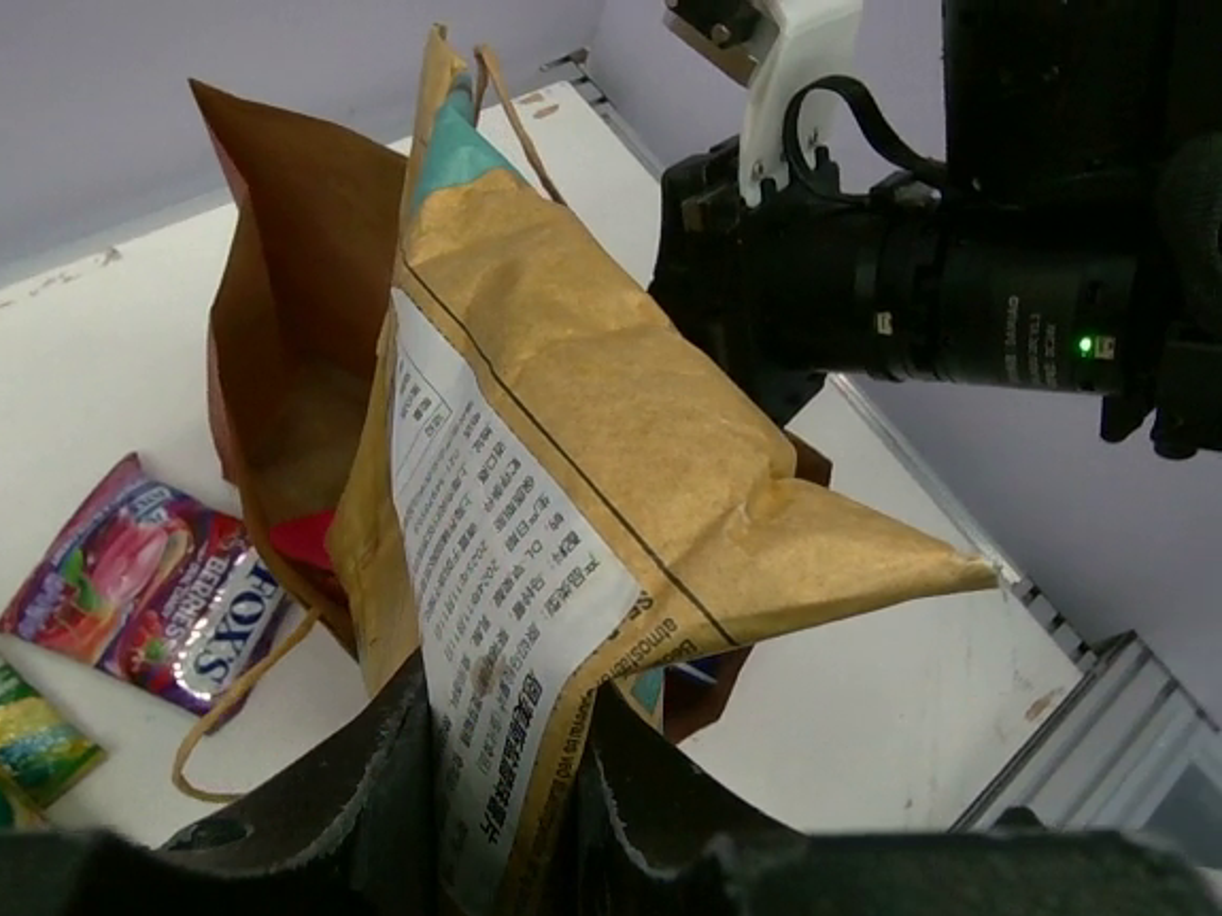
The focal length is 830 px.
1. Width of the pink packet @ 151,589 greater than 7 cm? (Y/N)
Y
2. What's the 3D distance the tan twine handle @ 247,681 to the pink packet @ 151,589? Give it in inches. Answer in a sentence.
Taking depth into account, the tan twine handle @ 247,681 and the pink packet @ 151,589 are 3.1 in apart.
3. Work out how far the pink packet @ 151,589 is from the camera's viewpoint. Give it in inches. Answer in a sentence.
The pink packet @ 151,589 has a depth from the camera of 19.4 in.
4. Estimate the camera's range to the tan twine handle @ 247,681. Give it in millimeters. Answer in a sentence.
The depth of the tan twine handle @ 247,681 is 500 mm.
